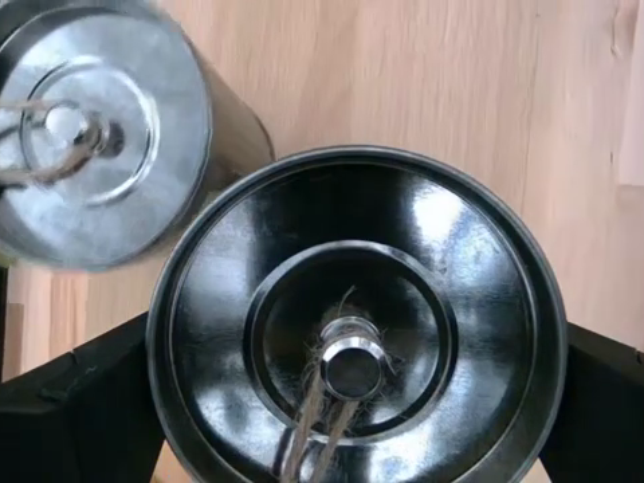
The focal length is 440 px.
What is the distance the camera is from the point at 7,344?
14.19 inches

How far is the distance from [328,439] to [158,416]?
34 mm

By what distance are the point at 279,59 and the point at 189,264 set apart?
0.295 metres

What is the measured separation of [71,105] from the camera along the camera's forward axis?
4.46 inches

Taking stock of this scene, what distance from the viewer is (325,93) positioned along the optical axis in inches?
13.42

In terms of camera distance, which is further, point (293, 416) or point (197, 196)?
point (197, 196)

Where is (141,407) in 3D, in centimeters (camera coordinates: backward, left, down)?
(-8.0, 3.4, 3.1)

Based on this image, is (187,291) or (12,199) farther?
(12,199)

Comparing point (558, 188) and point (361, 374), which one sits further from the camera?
point (558, 188)

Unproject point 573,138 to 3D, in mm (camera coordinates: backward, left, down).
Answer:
(-333, -188, -77)

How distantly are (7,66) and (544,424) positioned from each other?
0.158m

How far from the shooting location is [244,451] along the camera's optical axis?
8.8cm

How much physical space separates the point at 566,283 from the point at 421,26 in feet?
0.740

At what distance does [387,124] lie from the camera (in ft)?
1.112

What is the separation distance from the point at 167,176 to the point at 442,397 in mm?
85

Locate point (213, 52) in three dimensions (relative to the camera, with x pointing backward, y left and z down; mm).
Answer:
(-345, 87, -151)

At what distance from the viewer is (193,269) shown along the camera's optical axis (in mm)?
88

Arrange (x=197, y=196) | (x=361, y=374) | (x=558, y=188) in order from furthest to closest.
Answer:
(x=558, y=188) → (x=197, y=196) → (x=361, y=374)

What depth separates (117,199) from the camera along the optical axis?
114 millimetres

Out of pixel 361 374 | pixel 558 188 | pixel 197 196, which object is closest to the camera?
pixel 361 374

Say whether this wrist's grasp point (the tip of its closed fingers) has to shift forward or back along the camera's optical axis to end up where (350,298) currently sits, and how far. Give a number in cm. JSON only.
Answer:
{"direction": "back", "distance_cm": 2.2}

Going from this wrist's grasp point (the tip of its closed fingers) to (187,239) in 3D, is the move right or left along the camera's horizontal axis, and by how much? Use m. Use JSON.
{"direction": "left", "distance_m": 0.032}

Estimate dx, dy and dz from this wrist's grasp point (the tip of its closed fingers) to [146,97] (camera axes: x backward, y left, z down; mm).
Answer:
(-2, 51, -58)

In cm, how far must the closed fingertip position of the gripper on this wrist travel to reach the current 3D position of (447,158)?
25.9

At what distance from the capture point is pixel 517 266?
8.6 cm

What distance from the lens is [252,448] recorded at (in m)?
0.088

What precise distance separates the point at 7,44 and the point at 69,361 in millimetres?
98
